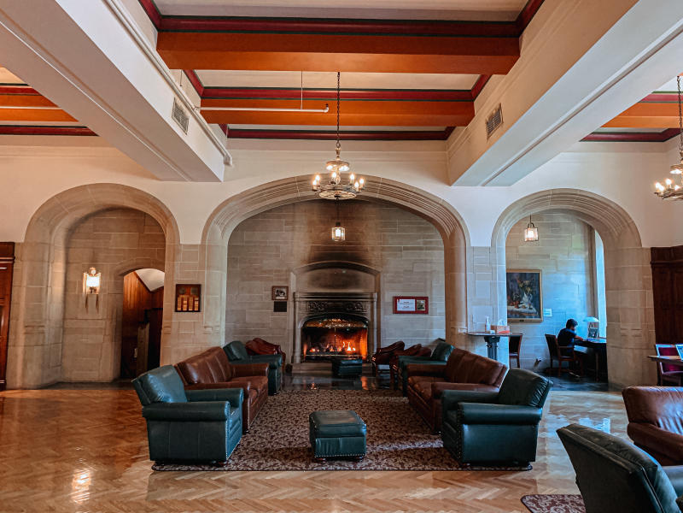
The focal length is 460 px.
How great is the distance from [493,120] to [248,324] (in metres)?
6.90

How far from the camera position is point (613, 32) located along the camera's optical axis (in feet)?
11.1

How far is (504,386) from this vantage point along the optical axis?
4.73m

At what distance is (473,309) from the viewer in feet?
26.8

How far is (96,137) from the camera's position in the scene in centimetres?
798

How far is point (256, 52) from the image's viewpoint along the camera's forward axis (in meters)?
4.64

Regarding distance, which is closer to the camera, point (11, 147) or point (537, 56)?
point (537, 56)

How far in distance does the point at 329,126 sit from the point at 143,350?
6531 millimetres

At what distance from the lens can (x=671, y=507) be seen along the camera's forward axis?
2.01m

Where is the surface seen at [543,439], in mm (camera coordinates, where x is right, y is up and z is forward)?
(2252, -2033, 5129)

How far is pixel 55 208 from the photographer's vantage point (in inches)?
326

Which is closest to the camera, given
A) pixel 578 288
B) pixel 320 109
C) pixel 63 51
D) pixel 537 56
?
pixel 63 51

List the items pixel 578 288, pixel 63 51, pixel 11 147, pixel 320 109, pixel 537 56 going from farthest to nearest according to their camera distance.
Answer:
pixel 578 288
pixel 11 147
pixel 320 109
pixel 537 56
pixel 63 51

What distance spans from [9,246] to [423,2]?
7892 mm

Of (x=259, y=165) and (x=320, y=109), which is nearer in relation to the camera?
(x=320, y=109)

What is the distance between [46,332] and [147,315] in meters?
2.45

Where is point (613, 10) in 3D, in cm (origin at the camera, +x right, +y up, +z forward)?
(191, 173, 323)

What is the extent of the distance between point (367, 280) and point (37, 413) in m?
6.70

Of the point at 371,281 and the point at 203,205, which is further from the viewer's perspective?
the point at 371,281

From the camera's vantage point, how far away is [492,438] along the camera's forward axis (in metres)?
4.21

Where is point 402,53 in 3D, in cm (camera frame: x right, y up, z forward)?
(61, 203, 461)

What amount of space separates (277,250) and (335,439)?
672 centimetres

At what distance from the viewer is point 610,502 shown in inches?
88.6
